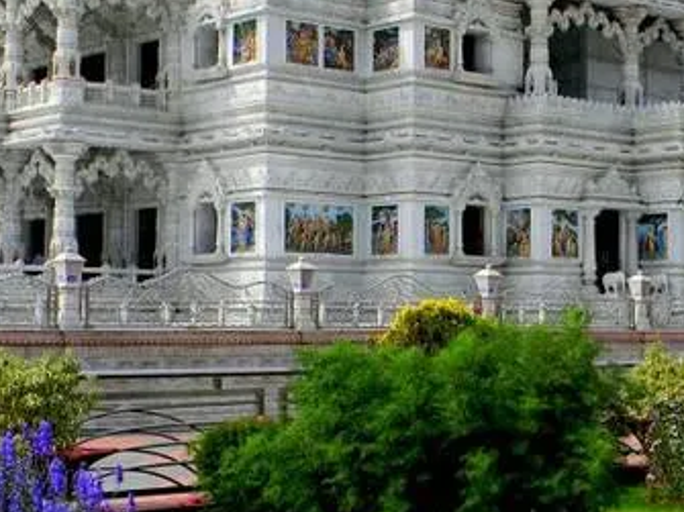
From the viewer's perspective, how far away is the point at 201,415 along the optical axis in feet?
67.0

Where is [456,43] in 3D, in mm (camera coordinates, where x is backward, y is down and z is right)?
(-39802, -4726, 2545)

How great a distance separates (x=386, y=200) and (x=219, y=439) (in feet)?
83.6

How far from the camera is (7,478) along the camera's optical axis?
377 inches

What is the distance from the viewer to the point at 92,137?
37.5 m

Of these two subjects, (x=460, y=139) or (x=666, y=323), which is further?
(x=460, y=139)

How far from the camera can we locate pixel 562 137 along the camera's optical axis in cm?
4009

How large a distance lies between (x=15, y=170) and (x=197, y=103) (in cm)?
413

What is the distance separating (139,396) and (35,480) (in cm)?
626

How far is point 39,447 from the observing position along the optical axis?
10.2 m

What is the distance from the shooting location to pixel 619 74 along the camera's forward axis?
148 feet

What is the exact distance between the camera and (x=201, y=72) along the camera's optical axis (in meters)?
39.4

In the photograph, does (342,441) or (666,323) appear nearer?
(342,441)

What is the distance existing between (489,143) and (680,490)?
25487 millimetres

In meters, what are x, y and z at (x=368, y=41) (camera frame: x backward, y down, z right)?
(-39.99, -4.78, 0.60)

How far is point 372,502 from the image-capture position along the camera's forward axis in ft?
39.6

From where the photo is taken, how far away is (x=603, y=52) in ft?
147

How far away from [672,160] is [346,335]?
1688cm

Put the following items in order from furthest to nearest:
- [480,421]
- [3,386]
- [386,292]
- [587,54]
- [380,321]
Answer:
[587,54], [386,292], [380,321], [3,386], [480,421]

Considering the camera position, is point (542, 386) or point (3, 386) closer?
point (542, 386)

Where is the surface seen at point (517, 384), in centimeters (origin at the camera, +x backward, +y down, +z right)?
(-1186, 85, 117)

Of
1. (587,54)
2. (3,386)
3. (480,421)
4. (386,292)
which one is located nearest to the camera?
(480,421)

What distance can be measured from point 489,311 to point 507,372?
55.6ft
